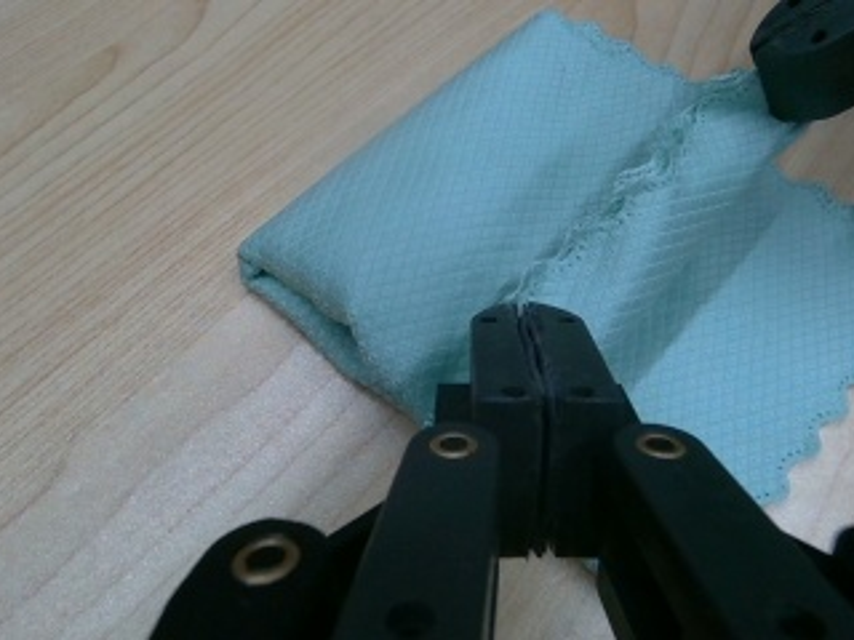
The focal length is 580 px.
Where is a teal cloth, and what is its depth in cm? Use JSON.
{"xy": [572, 188], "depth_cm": 14.4}
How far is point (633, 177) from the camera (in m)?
0.123
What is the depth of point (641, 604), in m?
0.065
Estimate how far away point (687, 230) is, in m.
0.122
